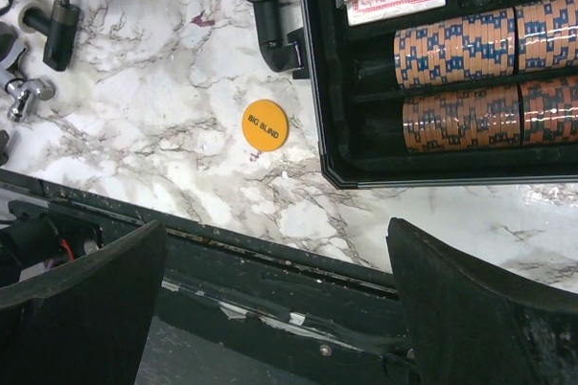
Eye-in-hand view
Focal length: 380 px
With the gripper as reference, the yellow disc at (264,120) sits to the left.
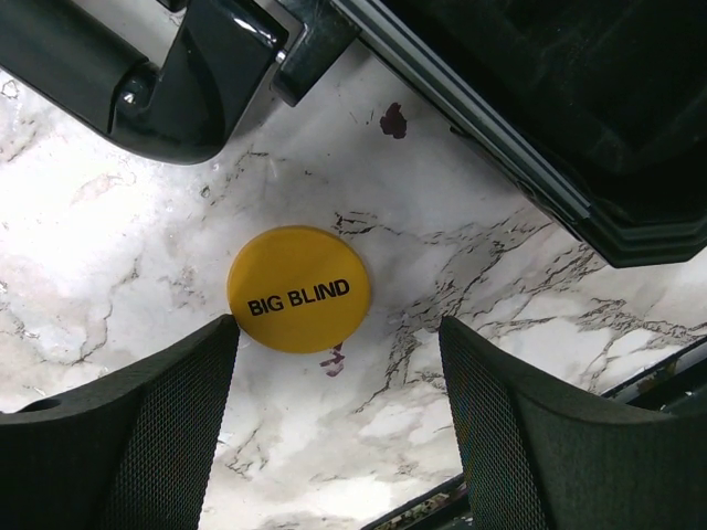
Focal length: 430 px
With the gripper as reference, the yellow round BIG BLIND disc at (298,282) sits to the left.
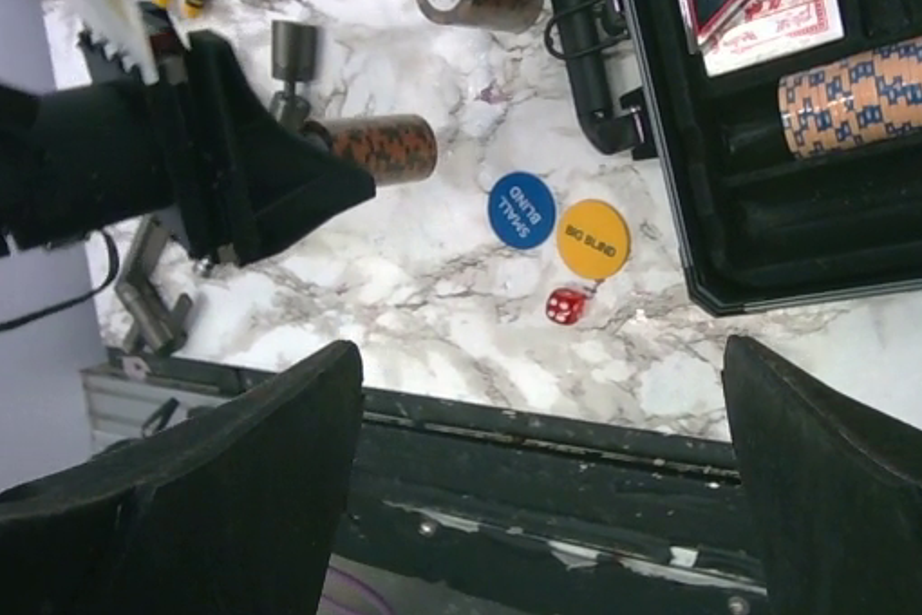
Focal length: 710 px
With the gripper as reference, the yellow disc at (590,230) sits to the right.
